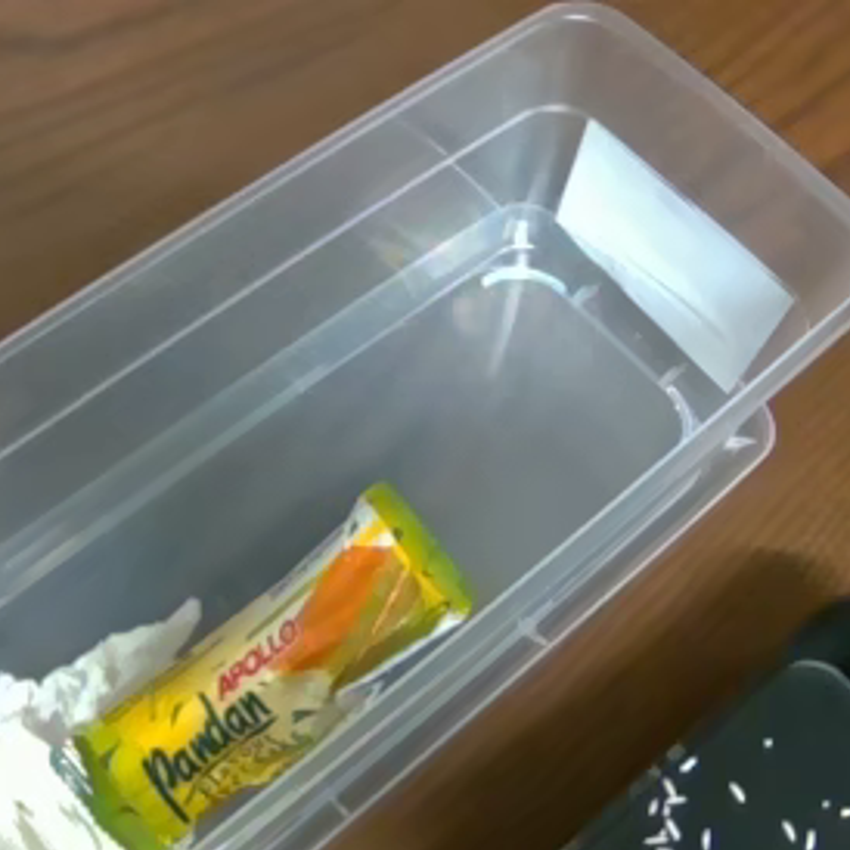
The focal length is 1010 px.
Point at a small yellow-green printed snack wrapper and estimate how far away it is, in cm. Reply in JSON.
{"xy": [240, 708], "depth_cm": 30.3}
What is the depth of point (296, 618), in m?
0.31
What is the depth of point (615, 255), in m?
0.36
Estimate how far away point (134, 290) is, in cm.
26.4
